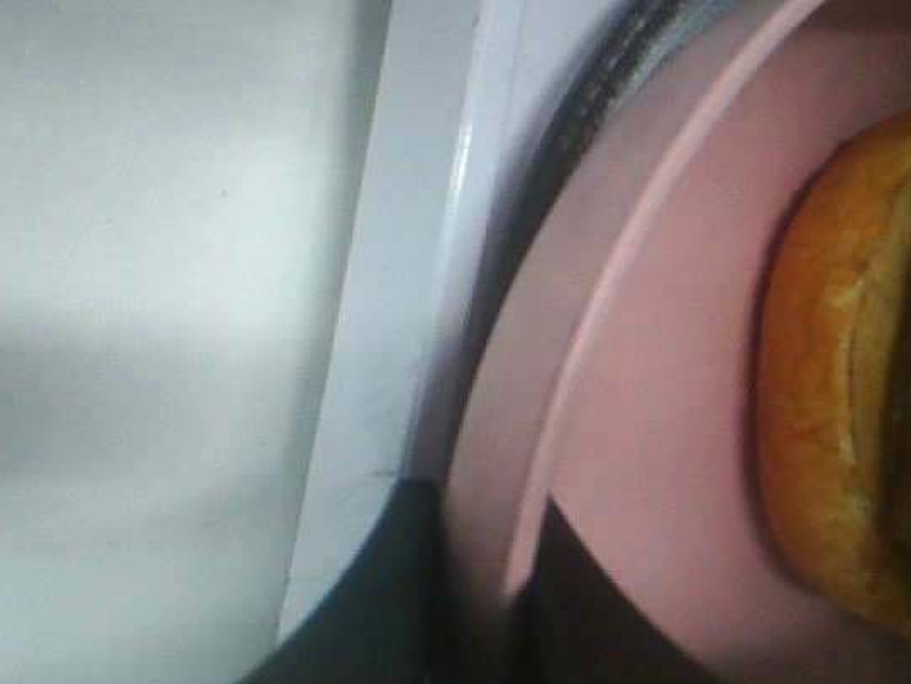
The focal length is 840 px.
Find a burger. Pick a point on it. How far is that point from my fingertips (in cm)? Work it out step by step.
Where the fingertips would meet: at (461, 539), depth ≈ 12.0 cm
Burger: at (866, 403), depth ≈ 14.1 cm
Forward = object depth - fingertip depth = 14.1 - 12.0 = 2.1 cm
Right of the fingertips ≈ 6.7 cm
Down from the fingertips ≈ -1.7 cm
Distance = √(forward² + right² + down²) = √(2.1² + 6.7² + (-1.7)²) = 7.2 cm
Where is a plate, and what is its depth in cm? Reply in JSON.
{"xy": [645, 369], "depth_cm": 14.2}
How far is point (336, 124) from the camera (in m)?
0.166
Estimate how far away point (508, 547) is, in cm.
8.9
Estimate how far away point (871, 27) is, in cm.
14.0
